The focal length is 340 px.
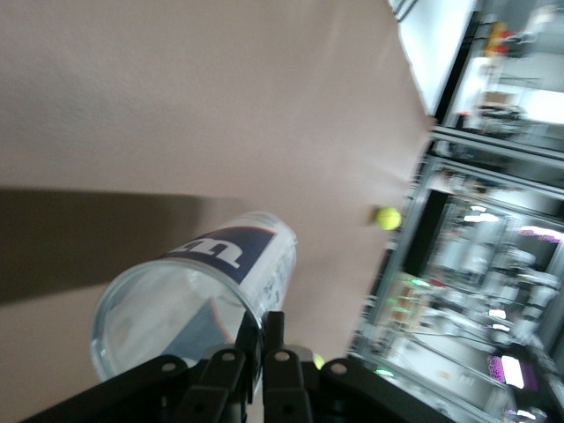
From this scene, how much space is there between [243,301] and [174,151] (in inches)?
7.64

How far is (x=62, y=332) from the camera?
26.1 cm

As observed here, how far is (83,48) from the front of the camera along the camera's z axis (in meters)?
0.209

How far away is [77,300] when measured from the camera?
0.865ft

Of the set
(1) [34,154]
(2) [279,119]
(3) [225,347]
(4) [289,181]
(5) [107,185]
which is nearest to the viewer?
(3) [225,347]

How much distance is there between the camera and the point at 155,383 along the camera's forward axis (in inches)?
4.10

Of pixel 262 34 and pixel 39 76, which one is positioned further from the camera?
pixel 262 34

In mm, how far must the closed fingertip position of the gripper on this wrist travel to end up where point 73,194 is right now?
170

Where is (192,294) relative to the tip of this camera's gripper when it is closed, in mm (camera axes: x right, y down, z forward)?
(-48, -12, 51)

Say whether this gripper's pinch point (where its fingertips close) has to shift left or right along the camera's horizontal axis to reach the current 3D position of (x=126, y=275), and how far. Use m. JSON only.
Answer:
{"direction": "left", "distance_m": 0.059}

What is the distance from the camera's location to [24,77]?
0.620 feet

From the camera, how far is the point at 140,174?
27.3 cm

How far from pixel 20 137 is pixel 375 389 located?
0.226 metres

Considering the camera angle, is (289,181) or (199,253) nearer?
(199,253)

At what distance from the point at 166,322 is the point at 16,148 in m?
0.134

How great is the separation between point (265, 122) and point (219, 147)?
3.02 inches

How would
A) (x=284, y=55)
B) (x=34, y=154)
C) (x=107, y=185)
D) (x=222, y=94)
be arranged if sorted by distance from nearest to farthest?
(x=34, y=154) → (x=107, y=185) → (x=222, y=94) → (x=284, y=55)

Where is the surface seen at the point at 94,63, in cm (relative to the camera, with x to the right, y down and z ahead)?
(-12.2, -9.7, 21.7)

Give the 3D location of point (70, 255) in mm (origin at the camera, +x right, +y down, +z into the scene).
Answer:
(-155, 29, 246)

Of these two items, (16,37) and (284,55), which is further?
(284,55)

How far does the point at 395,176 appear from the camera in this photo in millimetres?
1023

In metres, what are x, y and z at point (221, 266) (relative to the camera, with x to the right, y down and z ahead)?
(-0.027, 0.022, 0.147)

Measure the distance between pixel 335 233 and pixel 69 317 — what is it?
1.788ft

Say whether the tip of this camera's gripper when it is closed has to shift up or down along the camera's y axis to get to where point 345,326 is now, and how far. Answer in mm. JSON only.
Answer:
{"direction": "down", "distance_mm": 305}

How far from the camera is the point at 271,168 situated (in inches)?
17.11

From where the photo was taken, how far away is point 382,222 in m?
0.957
